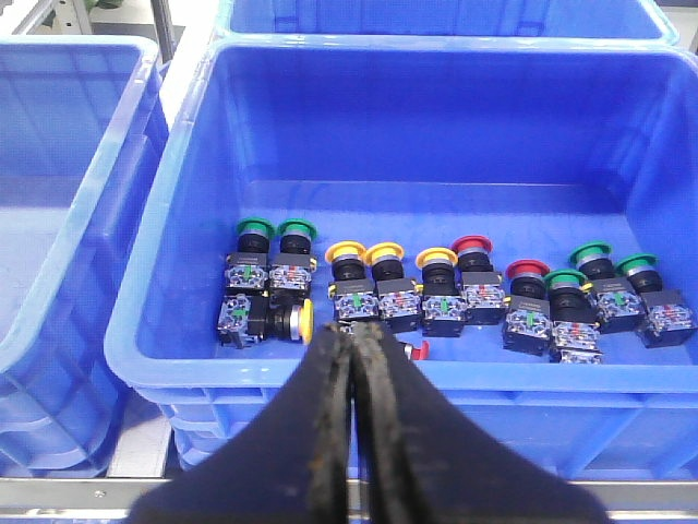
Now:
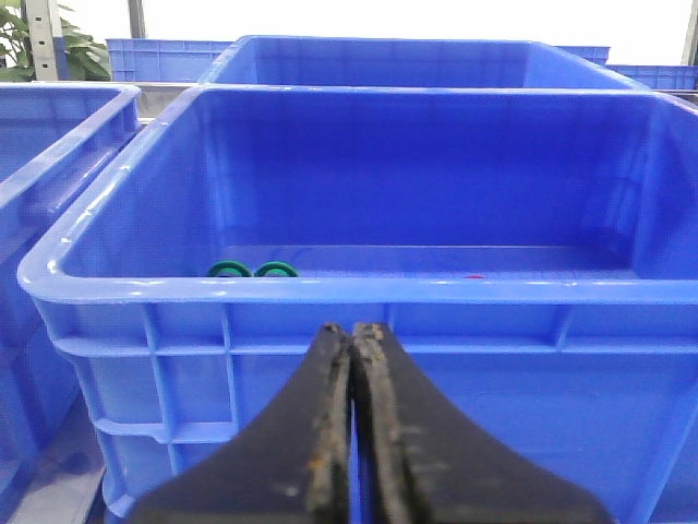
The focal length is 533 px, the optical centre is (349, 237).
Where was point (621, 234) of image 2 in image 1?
[622, 178]
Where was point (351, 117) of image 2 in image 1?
[368, 72]
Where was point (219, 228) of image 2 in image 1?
[242, 168]
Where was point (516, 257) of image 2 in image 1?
[519, 196]
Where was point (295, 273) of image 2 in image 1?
[314, 229]
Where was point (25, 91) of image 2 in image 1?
[48, 46]
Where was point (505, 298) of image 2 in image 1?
[475, 384]
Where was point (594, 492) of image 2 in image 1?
[539, 456]
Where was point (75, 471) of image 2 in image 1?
[152, 418]
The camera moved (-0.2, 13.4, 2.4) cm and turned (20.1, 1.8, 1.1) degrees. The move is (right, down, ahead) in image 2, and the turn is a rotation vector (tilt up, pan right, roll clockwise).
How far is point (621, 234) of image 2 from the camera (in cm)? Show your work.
Match in image 1: (622, 178)
Lens distortion: small
With the camera's turn undone = (622, 178) rotated by (-20.1, -1.8, -1.1) degrees = (607, 362)
Disparity in y = 362 - 234 = 128 px
Pixels from centre = 362 - 237 = 125 px
Depth = (focal length * move down - pixels from centre * move ahead) / disparity = (533 * 13.4 - 125 * 2.4) / 128 = (7142.2 - 300) / 128 = 6842.2 / 128 = 53.5 cm
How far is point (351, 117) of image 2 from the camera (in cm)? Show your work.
Match in image 1: (368, 72)
Lens distortion: small
With the camera's turn undone = (368, 72) rotated by (-20.1, -1.8, -1.1) degrees = (349, 264)
Disparity in y = 264 - 117 = 147 px
Pixels from centre = 264 - 237 = 27 px
Depth = (focal length * move down - pixels from centre * move ahead) / disparity = (533 * 13.4 - 27 * 2.4) / 147 = (7142.2 - 64.8) / 147 = 7077.4 / 147 = 48.1 cm
